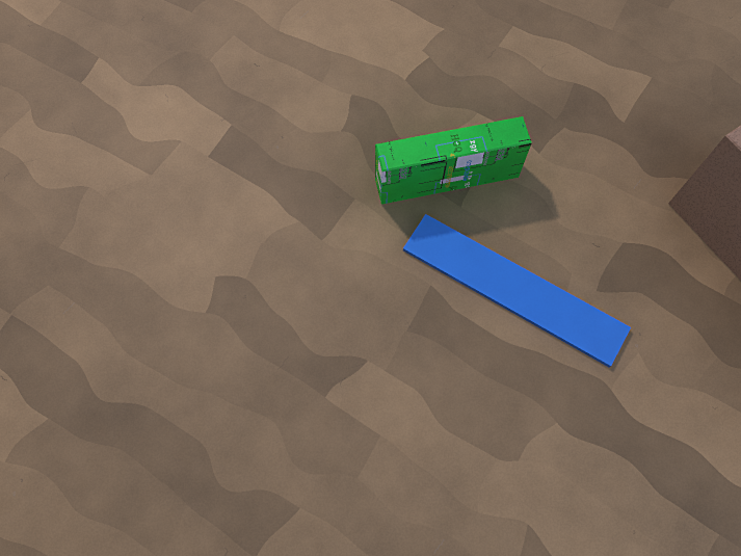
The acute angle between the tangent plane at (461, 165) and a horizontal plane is 90°.
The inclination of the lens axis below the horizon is 69°.
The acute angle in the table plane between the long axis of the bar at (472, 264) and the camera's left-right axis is 32°.
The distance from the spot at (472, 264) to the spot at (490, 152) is 6.4 cm.
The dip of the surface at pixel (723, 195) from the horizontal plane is 90°.
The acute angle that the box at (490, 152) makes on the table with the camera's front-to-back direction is 78°.
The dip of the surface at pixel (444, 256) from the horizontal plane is 0°.
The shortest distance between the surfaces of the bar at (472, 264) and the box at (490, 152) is 1.3 cm.
